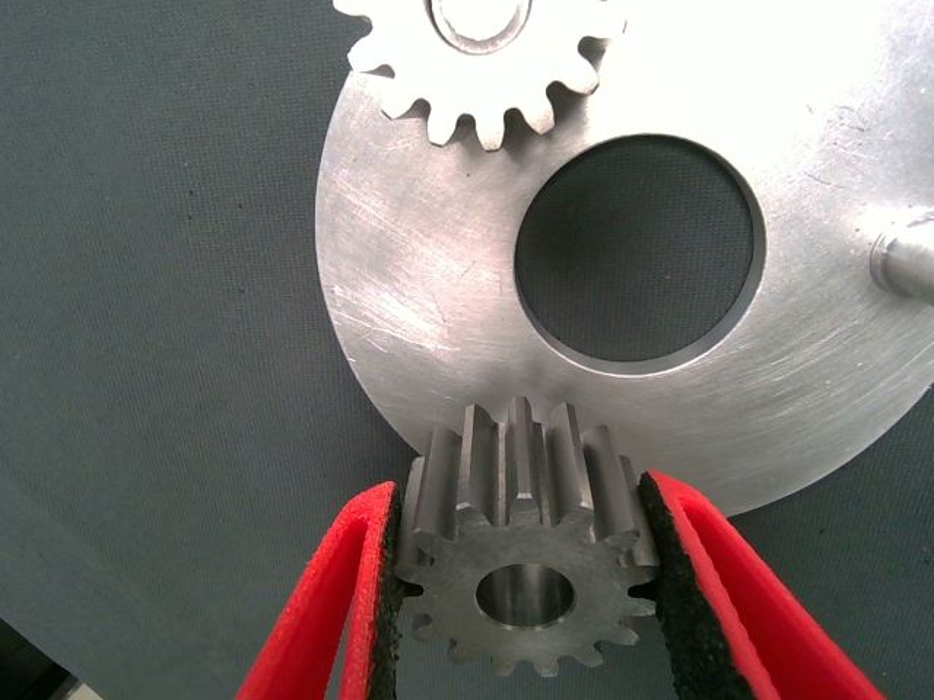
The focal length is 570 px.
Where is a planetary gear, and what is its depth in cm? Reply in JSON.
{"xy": [527, 546], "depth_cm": 8.2}
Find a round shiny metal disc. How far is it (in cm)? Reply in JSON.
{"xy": [809, 95], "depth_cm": 10.3}
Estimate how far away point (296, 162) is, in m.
0.126
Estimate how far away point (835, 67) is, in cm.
10.1
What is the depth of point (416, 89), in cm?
8.6
